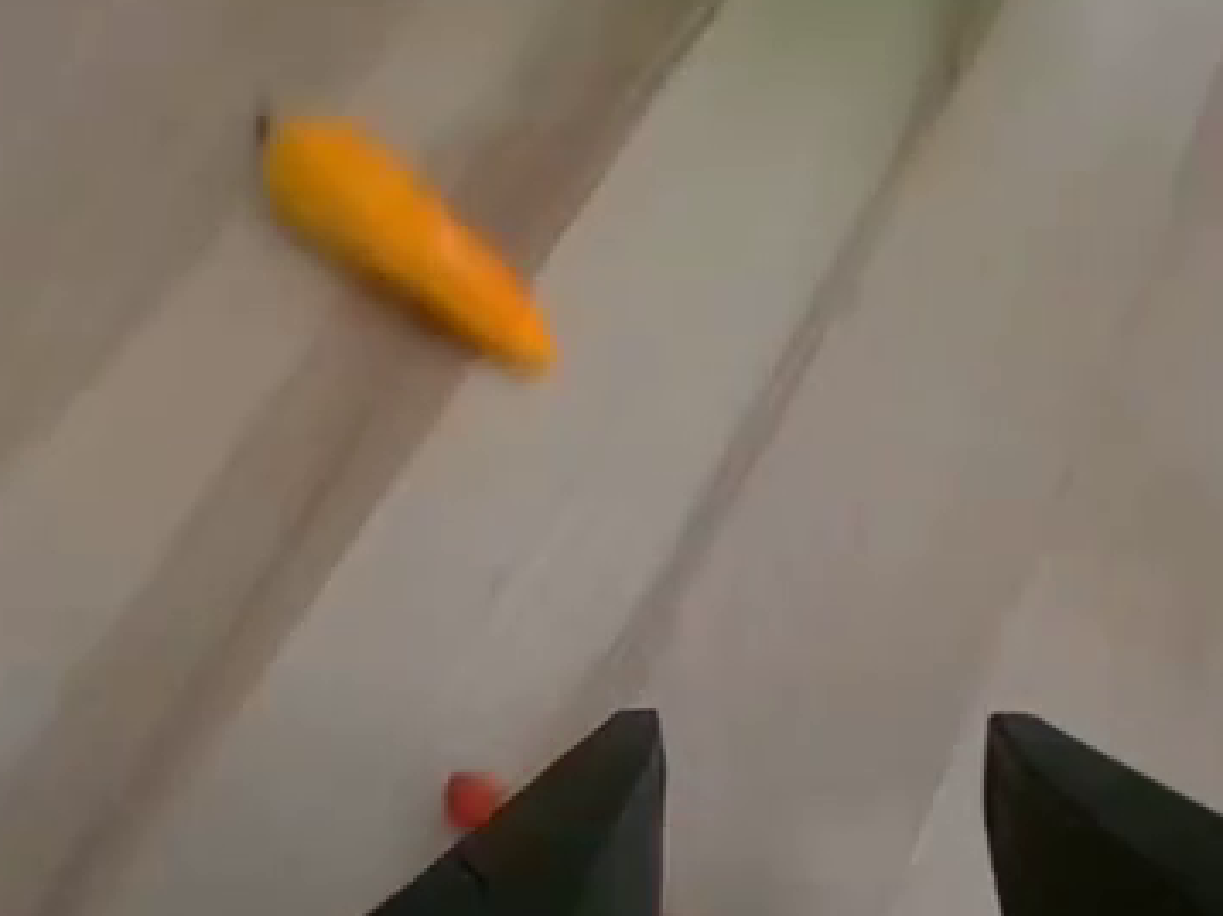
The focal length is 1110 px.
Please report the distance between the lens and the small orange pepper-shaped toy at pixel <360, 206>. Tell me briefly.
The small orange pepper-shaped toy at pixel <360, 206> is at a depth of 16.8 cm.
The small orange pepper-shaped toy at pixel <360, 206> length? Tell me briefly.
At full length, the small orange pepper-shaped toy at pixel <360, 206> measures close to 5.6 cm.
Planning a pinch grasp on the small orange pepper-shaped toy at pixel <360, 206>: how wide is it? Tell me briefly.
In reality, the small orange pepper-shaped toy at pixel <360, 206> is 1.5 cm wide.
